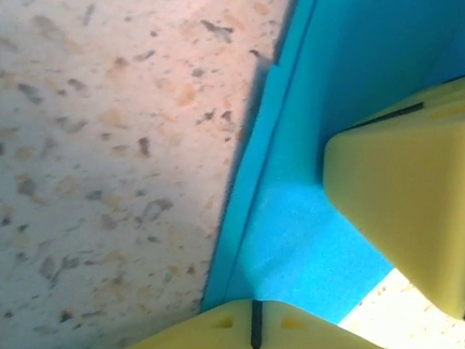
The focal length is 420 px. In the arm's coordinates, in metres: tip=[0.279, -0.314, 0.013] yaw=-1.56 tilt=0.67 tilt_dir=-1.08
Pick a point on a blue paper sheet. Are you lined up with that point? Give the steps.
Blue paper sheet: pixel (416, 0)
Spot straight below the gripper: (249, 317)
Gap right in the picture ≈ 0.050 m
Gap up in the picture ≈ 0.073 m
Picture right, in the arm's axes = (cos(yaw), sin(yaw)) = (cos(-1.56), sin(-1.56)) = (0.011, -1.000)
Picture up, in the arm's axes = (-sin(yaw), cos(yaw)) = (1.000, 0.011)
Move = gap right * picture right + gap up * picture up = 0.050 * (0.011, -1.000) + 0.073 * (1.000, 0.011) = (0.074, -0.049) m
New position = tip + move = (0.279, -0.314) + (0.074, -0.049) = (0.353, -0.363) m
Length of the move = sqrt(0.074^2 + (-0.049)^2) = 0.089 m
Lined up (within 0.02 m)? 0.089 >= 0.02, so no
